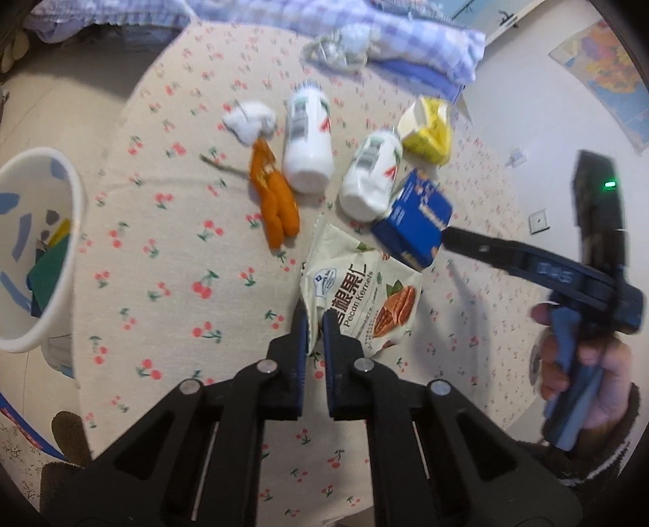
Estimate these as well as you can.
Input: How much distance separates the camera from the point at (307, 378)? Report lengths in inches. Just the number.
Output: 5.9
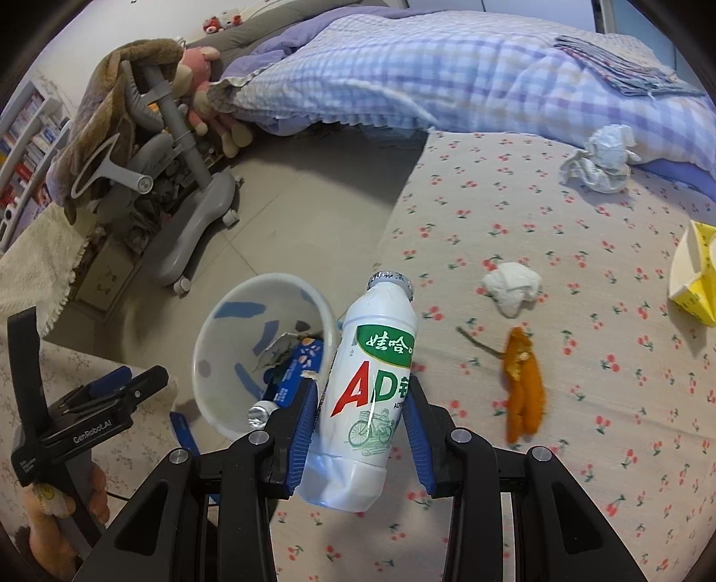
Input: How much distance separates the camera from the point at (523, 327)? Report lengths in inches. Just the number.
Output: 6.9
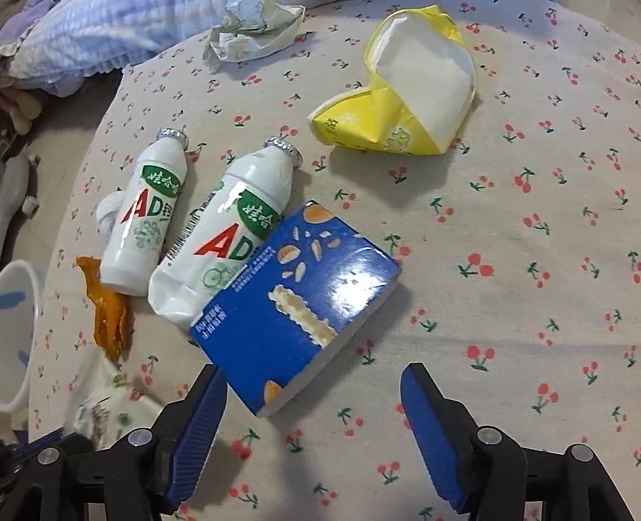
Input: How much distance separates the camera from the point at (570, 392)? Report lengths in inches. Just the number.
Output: 4.9
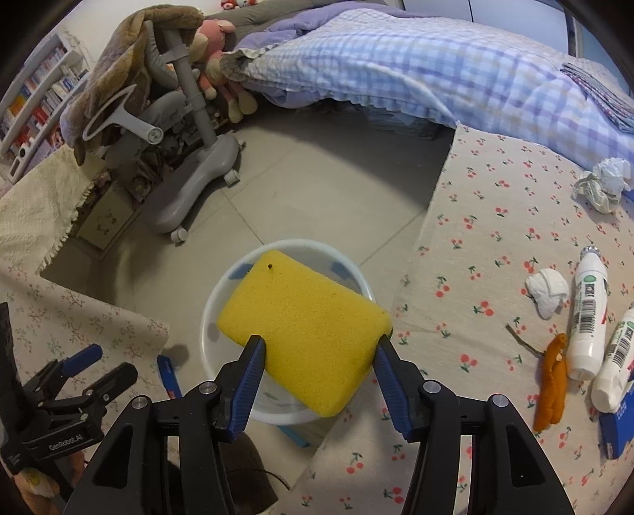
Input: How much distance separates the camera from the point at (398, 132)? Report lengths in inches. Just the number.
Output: 29.6
